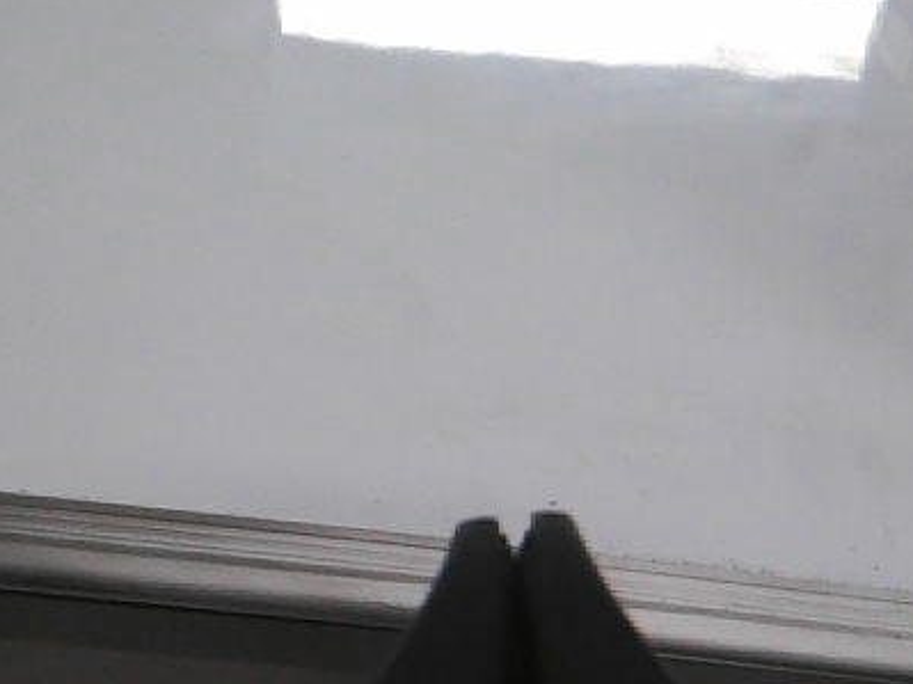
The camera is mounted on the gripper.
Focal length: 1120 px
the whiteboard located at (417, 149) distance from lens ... 11.7 inches
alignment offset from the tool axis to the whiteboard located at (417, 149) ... left by 0.9 inches; up by 0.1 inches
